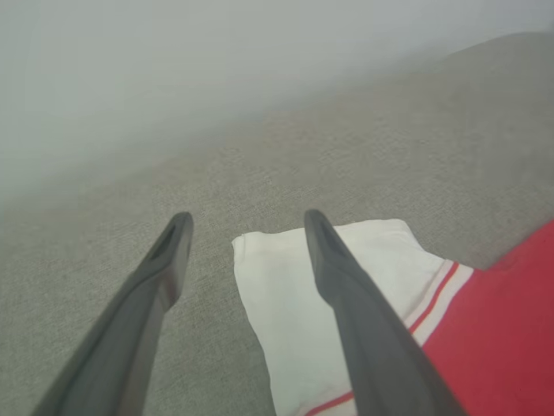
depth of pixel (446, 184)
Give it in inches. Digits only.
10.4
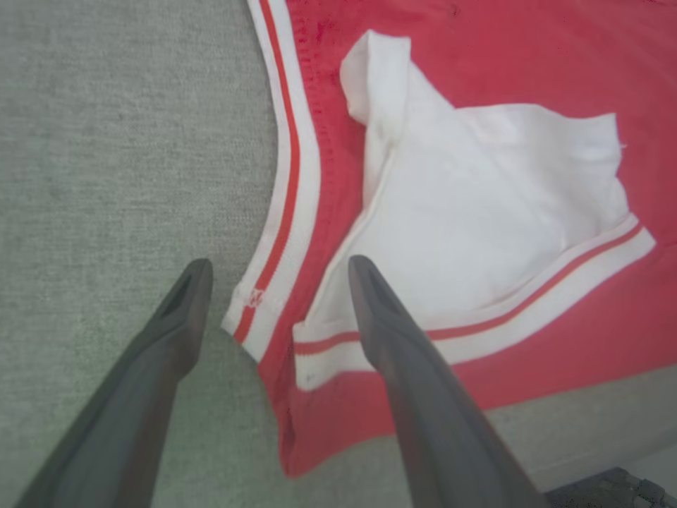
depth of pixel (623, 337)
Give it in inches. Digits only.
6.6
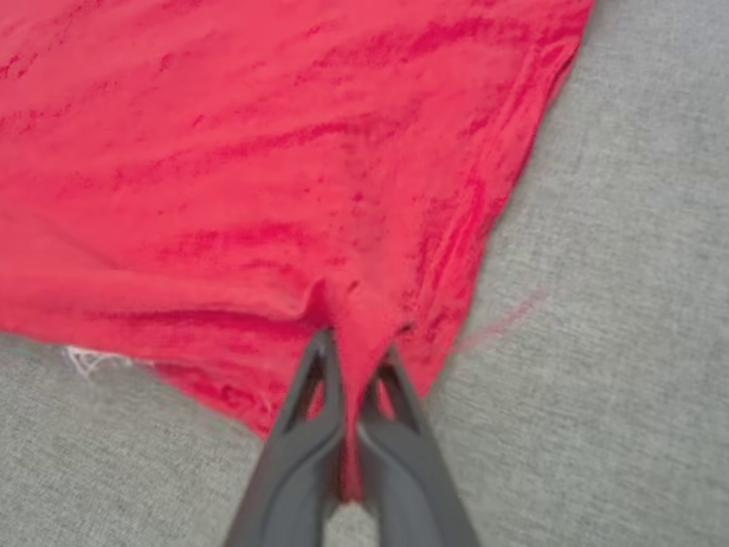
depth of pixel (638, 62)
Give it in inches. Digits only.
9.4
